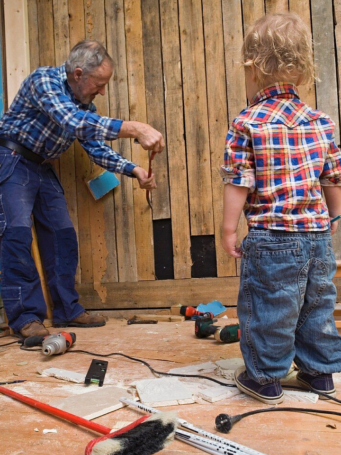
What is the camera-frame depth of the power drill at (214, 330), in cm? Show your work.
Opposite edges: (194, 326), (240, 335)
Real span parallel to the image plane ≈ 24.3 cm
Span in pixels = √((240 − 194)² + (335 − 326)²) = 47 px
Focal length ≈ 400 px
Depth = focal length × real span ÷ span in pixels = 400 × 24.3 ÷ 47 = 206.8 cm
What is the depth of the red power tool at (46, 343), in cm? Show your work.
Opposite edges: (24, 345), (76, 337)
Real span parallel to the image plane ≈ 25.9 cm
Span in pixels = √((76 − 24)² + (345 − 337)²) = 53 px
Depth = focal length × real span ÷ span in pixels = 400 × 25.9 ÷ 53 = 195.5 cm
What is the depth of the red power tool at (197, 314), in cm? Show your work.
Opposite edges: (179, 311), (213, 315)
Real span parallel to the image plane ≈ 23.4 cm
Span in pixels = √((213 − 179)² + (315 − 311)²) = 34 px
Depth = focal length × real span ÷ span in pixels = 400 × 23.4 ÷ 34 = 275.3 cm
